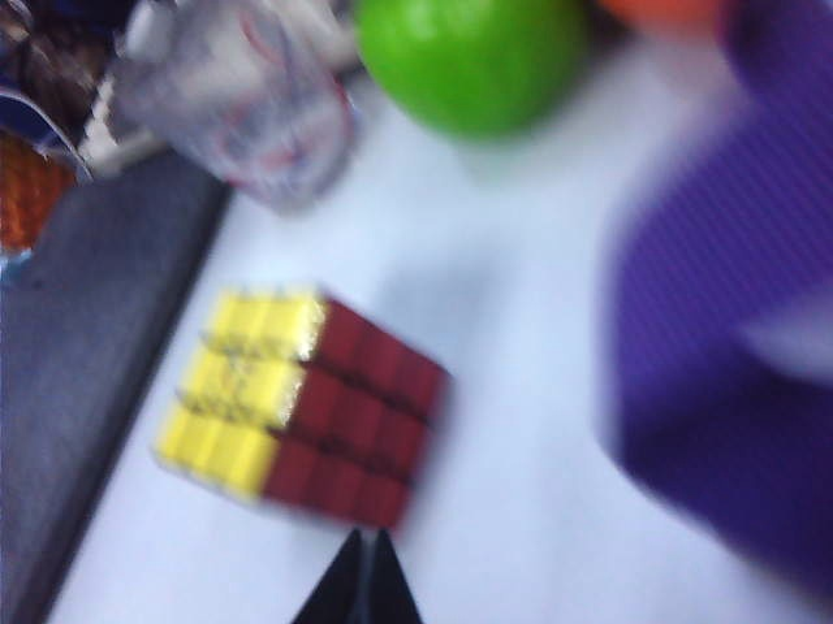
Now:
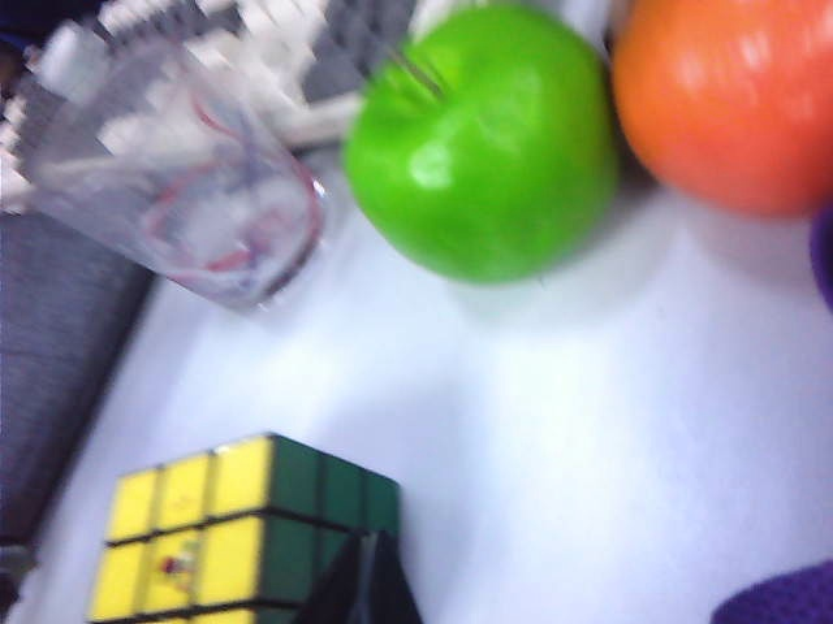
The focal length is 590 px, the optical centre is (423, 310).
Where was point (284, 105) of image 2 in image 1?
[323, 34]
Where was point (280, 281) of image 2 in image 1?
[324, 182]
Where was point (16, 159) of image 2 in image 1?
[109, 129]
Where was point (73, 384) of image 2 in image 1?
[163, 287]
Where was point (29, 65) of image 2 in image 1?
[116, 50]
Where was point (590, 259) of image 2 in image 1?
[574, 112]
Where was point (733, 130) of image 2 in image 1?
out of view
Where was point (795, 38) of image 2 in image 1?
out of view
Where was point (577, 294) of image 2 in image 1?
[563, 141]
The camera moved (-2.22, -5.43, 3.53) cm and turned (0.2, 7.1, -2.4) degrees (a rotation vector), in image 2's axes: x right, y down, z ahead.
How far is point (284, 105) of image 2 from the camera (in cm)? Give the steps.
In image 1: (323, 34)
Lens distortion: small
Corrected for the turn = (323, 34) rotated by (-0.2, -7.1, 2.4) degrees = (258, 23)
Parallax in y = 23 − 105 = -82 px
Pixels from centre = 23 − 310 = -287 px
Depth = (focal length × move down − pixels from centre × move ahead) / parallax = (590 × (-5.43) − (-287) × 3.53) / (-82) = (-3203.7 − (-1013.11)) / (-82) = -2190.59 / (-82) = 26.7 cm
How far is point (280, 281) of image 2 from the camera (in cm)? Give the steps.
In image 1: (324, 182)
Lens distortion: small
Corrected for the turn = (324, 182) rotated by (-0.2, -7.1, 2.4) degrees = (253, 175)
Parallax in y = 175 − 281 = -106 px
Pixels from centre = 175 − 310 = -135 px
Depth = (focal length × move down − pixels from centre × move ahead) / parallax = (590 × (-5.43) − (-135) × 3.53) / (-106) = (-3203.7 − (-476.55)) / (-106) = -2727.15 / (-106) = 25.7 cm
